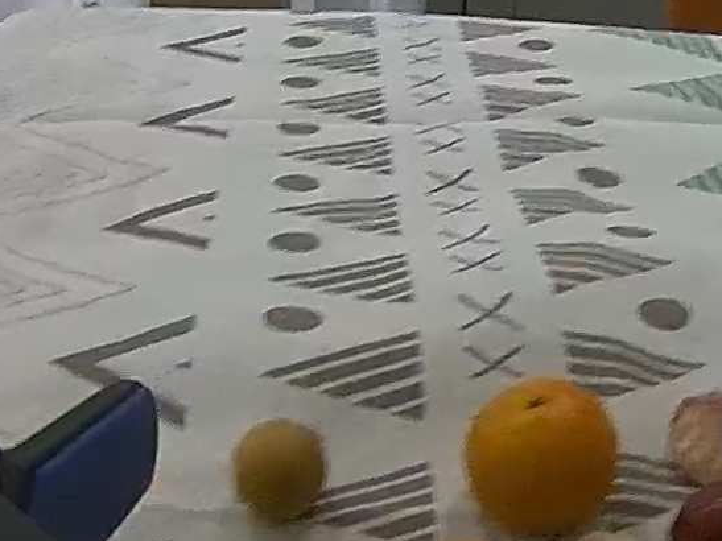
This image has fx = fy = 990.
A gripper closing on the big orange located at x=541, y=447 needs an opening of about 0.040 metres.
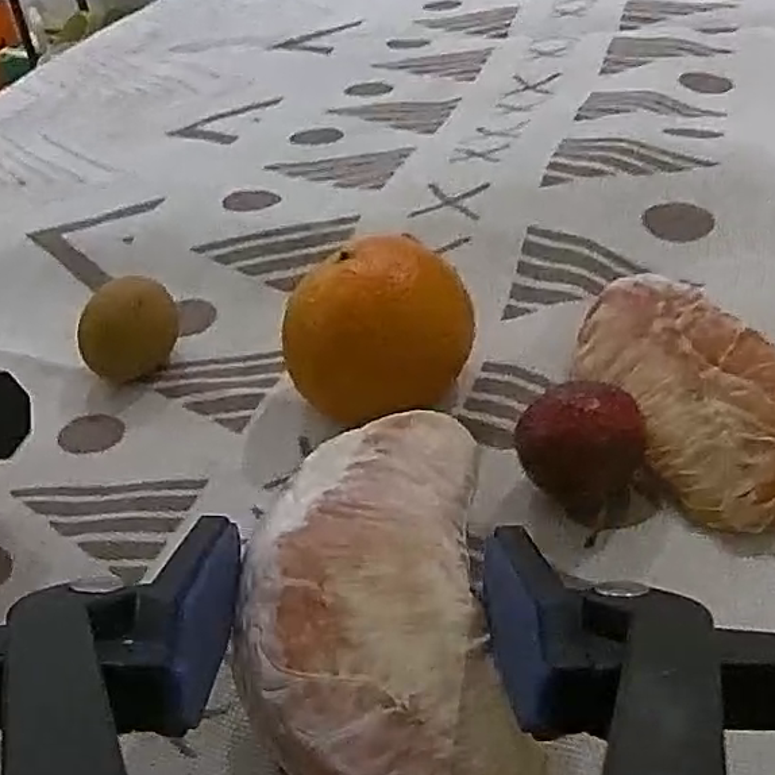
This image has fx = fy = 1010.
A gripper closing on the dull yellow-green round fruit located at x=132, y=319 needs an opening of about 0.026 metres.
